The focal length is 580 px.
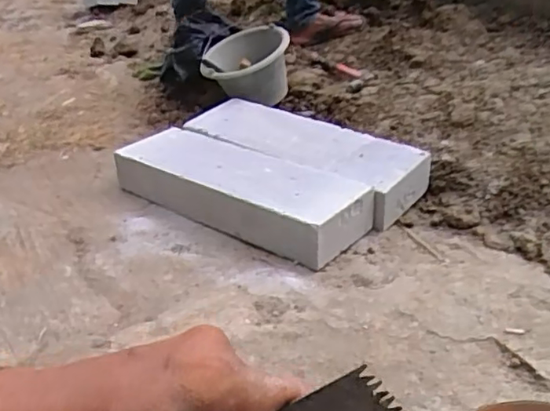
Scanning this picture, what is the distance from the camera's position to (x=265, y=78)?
160.6 centimetres

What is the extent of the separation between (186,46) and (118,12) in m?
0.939

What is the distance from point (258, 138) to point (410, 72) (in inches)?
20.58

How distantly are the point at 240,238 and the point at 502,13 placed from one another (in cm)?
114.9

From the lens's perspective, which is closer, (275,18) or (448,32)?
(448,32)

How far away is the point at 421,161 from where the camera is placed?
1234 millimetres

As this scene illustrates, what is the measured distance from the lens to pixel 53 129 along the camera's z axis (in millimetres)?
1630

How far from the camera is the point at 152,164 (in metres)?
1.278

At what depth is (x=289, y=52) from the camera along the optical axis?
1848mm

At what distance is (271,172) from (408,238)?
12.38 inches

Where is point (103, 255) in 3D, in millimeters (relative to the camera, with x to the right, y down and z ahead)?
(-336, 98, 1134)

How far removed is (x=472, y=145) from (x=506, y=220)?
0.213 meters

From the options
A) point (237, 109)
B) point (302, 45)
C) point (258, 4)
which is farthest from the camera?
point (258, 4)

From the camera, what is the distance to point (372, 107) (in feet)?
4.965

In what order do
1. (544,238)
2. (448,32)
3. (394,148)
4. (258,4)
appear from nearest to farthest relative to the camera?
(544,238)
(394,148)
(448,32)
(258,4)

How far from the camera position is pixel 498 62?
1.577m

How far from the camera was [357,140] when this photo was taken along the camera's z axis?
1.331 metres

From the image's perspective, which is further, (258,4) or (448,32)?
(258,4)

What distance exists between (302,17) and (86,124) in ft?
2.492

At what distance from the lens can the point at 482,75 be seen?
1526 millimetres

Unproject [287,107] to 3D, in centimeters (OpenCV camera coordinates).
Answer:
(3.4, -27.5, 161.6)

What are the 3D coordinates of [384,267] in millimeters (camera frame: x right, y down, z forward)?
(205, 117, 1081)

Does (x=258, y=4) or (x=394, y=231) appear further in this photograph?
(x=258, y=4)
